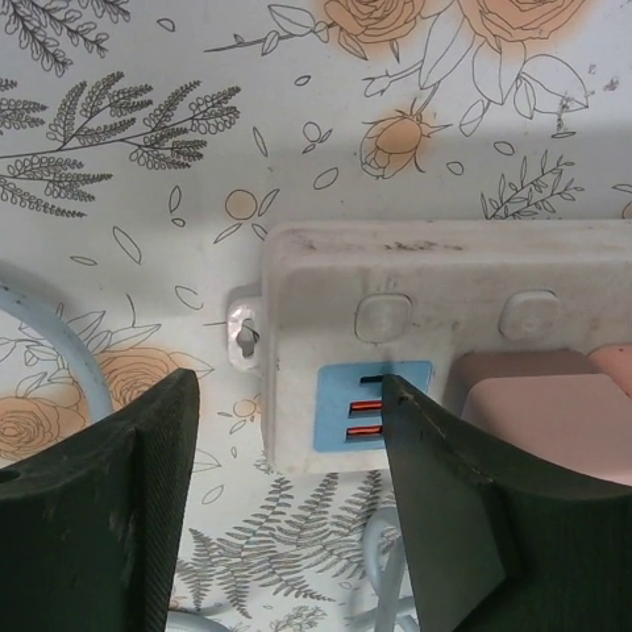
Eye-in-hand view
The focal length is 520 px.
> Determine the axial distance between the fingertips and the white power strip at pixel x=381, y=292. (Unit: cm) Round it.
1 cm
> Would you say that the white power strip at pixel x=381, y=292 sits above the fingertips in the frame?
yes
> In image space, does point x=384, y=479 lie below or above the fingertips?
below
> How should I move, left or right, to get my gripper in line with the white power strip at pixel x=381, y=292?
right
